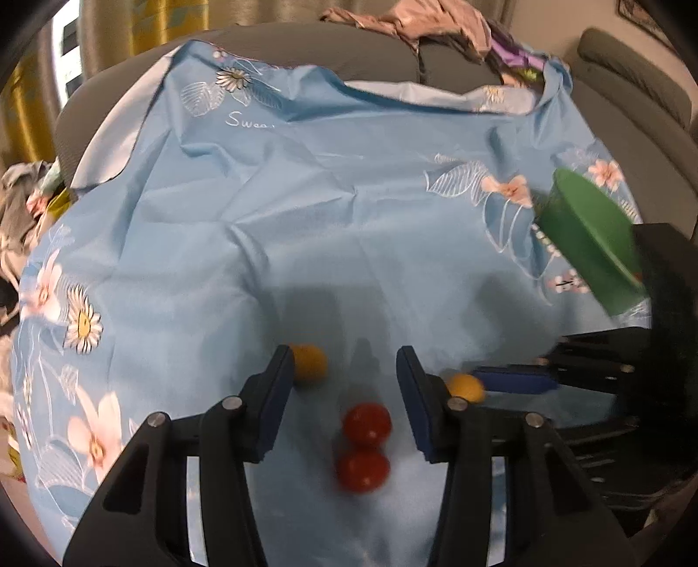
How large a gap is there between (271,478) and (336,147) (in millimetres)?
361

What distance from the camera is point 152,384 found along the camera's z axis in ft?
0.45

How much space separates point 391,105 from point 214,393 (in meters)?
0.55

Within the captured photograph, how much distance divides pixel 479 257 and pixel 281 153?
0.753 ft

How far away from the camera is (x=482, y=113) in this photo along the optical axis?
0.48 metres

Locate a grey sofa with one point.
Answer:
[305,47]

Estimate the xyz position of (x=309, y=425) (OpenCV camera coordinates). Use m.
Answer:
(-0.023, 0.081, 0.138)

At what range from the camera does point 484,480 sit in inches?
1.71

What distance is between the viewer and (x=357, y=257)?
221 mm

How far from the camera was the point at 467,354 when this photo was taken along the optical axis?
18.0 cm

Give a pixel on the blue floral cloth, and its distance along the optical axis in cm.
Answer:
(305,217), 21.6 cm

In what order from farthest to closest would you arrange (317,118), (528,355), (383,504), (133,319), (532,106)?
(532,106) → (317,118) → (528,355) → (133,319) → (383,504)

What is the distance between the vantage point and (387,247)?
231 millimetres

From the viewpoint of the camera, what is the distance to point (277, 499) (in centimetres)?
10.9

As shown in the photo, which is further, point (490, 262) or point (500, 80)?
point (500, 80)

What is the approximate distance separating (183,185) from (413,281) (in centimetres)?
27.8

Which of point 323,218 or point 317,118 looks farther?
point 317,118

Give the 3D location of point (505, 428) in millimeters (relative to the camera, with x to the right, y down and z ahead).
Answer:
(46, 43, 61)

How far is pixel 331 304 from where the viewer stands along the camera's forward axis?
19.4 centimetres

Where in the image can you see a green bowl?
(588, 235)
